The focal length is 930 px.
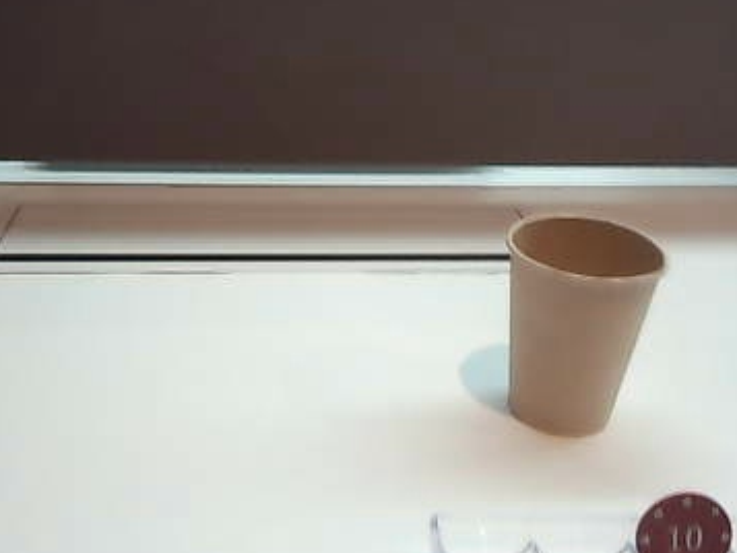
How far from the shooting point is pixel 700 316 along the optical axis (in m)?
0.58

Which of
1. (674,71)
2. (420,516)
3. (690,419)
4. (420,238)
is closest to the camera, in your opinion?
(420,516)

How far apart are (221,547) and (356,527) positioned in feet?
0.18

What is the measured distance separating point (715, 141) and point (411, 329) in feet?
1.16

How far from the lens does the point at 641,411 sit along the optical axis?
0.48 m

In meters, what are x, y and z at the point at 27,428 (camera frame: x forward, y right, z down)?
(0.449, -0.163, 0.073)

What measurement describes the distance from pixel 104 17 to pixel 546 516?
46.7 centimetres

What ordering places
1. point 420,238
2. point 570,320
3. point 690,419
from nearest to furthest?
1. point 570,320
2. point 690,419
3. point 420,238

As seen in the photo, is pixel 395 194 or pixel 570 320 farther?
pixel 395 194

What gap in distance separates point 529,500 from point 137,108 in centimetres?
43.5

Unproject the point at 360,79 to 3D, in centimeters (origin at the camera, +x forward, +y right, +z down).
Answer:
(70.3, -0.6, -14.7)

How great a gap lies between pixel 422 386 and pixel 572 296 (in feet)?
0.35

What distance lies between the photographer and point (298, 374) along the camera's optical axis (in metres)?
0.50

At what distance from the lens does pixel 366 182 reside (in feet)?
2.52

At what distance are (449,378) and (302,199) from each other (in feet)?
0.89

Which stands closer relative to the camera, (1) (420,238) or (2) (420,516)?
(2) (420,516)

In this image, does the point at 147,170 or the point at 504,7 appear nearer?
the point at 504,7

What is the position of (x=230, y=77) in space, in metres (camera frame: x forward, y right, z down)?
(0.694, -0.102, -0.146)

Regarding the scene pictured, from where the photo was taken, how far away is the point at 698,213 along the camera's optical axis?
738 mm

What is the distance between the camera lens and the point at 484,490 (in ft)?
1.38

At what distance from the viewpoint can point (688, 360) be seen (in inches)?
20.97

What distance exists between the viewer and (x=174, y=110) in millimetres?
701

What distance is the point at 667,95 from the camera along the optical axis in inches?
28.96
